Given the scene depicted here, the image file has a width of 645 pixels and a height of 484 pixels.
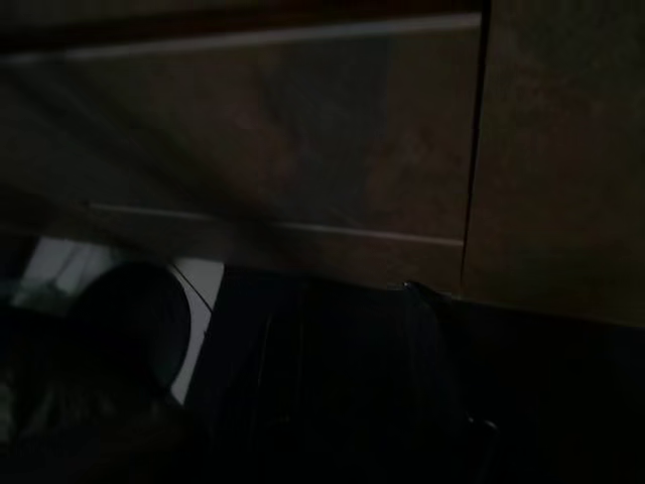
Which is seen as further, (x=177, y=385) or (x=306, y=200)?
(x=177, y=385)

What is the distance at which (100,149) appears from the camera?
14.76 inches

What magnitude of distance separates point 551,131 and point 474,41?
7.5cm

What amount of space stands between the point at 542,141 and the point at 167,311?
2.494 feet

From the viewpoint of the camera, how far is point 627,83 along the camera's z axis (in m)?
0.18

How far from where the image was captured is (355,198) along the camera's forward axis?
352mm

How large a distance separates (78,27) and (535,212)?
0.32 m

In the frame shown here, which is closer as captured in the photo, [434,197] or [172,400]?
[434,197]

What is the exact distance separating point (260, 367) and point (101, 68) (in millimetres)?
250

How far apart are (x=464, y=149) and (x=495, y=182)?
0.140 ft

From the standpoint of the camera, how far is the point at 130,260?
883mm

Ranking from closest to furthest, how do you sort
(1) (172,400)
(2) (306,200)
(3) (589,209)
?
(3) (589,209) < (2) (306,200) < (1) (172,400)

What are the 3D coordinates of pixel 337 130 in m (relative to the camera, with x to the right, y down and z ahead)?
(0.010, -0.067, 0.260)

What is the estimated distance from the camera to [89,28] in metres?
0.22

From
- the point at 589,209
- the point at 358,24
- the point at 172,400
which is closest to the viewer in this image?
the point at 358,24

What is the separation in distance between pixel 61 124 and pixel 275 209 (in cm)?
20.0

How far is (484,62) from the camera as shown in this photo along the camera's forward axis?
7.20 inches

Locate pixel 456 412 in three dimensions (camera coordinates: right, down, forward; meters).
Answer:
(0.024, 0.032, 0.073)

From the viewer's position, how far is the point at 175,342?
790 millimetres

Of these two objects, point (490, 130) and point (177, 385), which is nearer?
point (490, 130)

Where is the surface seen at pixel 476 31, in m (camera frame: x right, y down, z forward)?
(0.064, -0.085, 0.169)

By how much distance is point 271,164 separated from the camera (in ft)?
1.07

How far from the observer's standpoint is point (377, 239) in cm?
44.2
